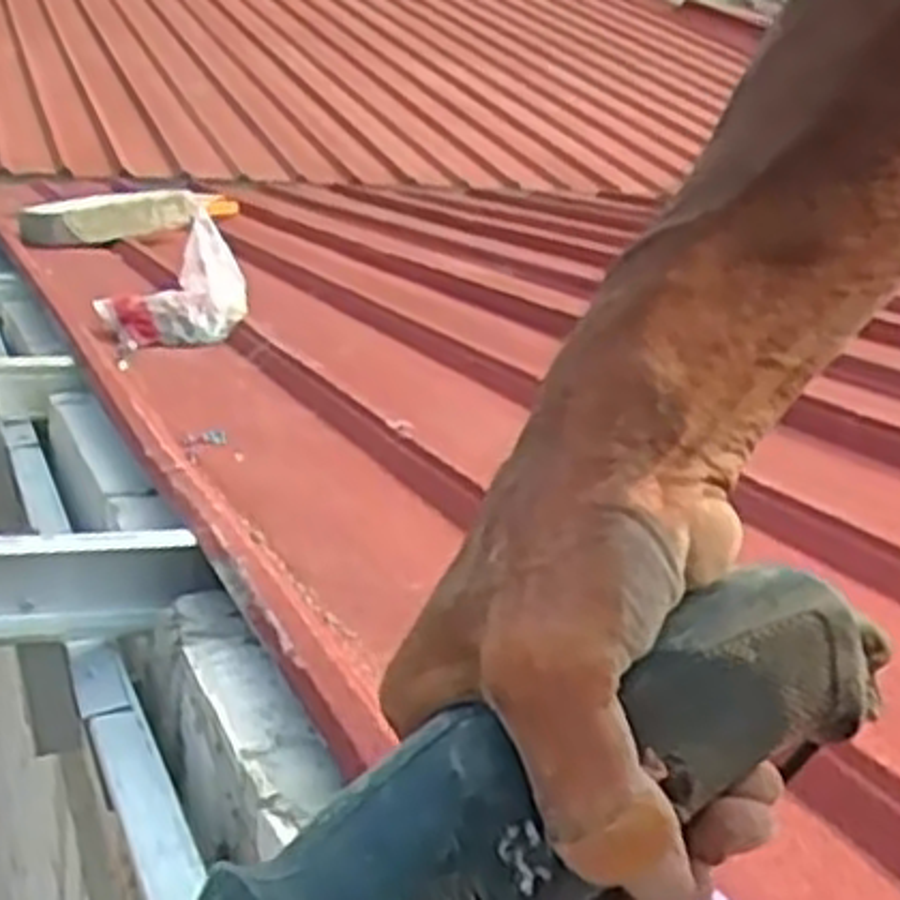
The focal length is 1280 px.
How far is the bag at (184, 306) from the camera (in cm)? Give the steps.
Opposite edges: (122, 350), (233, 254)
Real size ≈ 21.1 cm
Apparent size = √((233 - 122)² + (350 - 254)²) = 147 px
Distance from the camera = focal length · real size / apparent size = 1280 · 21.1 / 147 = 183.7 cm
